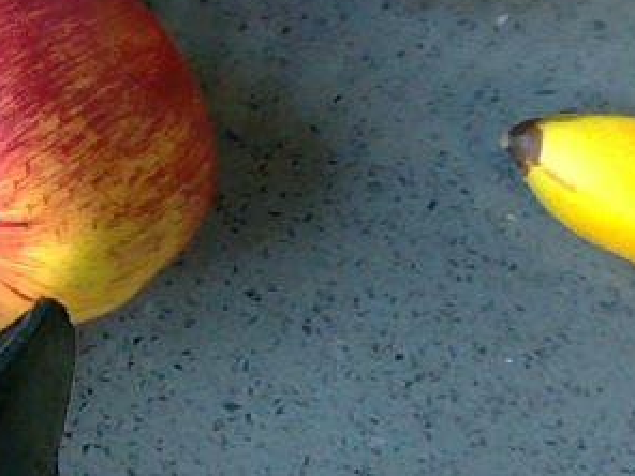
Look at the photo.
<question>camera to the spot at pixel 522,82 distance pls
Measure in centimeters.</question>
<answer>24.3</answer>
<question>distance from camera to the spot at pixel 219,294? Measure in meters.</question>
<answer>0.223</answer>
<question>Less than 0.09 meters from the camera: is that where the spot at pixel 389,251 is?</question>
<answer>No</answer>
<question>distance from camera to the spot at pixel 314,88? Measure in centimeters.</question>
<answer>23.3</answer>
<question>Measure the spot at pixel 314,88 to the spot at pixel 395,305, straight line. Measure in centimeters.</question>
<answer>6.2</answer>
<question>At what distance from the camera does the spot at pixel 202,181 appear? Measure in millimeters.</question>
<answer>175</answer>
